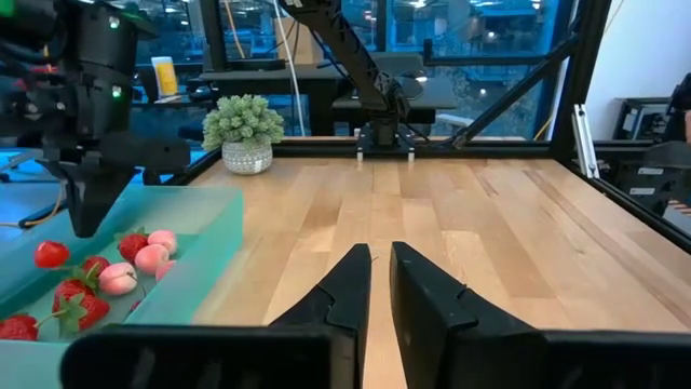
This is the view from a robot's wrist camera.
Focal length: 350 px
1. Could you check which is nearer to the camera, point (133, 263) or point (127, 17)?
point (127, 17)
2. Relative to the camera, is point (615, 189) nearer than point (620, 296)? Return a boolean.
False
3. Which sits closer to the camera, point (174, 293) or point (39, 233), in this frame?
point (174, 293)
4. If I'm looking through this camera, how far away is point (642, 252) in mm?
410
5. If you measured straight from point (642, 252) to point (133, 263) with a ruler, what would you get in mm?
599
